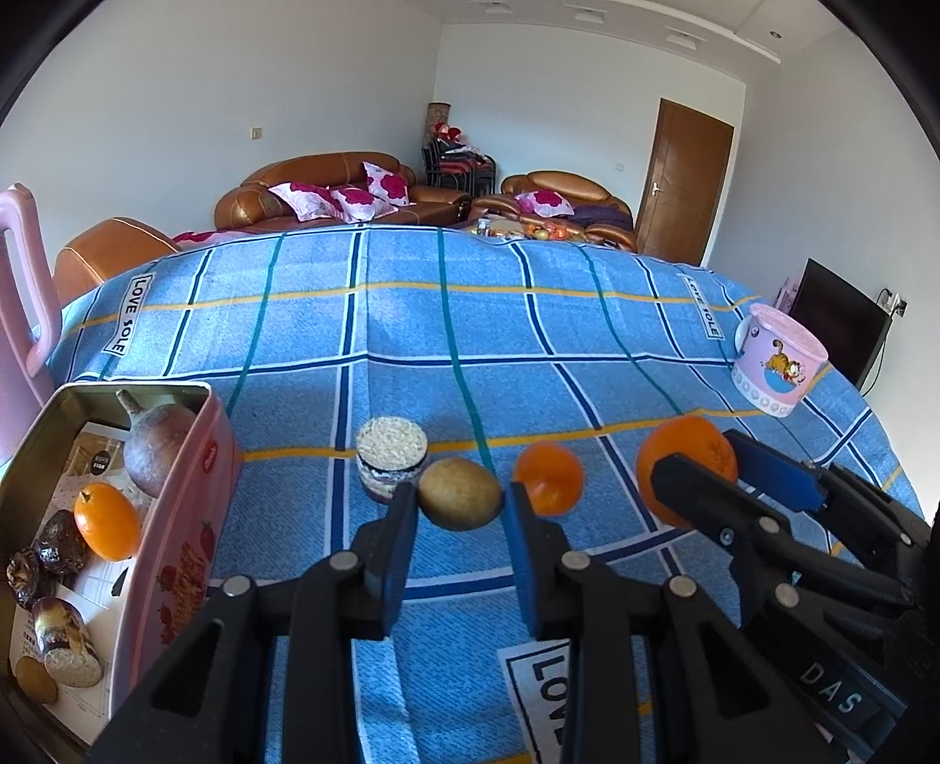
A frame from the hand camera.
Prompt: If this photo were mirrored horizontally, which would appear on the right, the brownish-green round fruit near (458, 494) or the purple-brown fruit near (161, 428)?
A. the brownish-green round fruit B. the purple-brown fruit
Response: B

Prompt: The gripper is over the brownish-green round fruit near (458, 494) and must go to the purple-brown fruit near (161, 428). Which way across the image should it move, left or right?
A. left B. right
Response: A

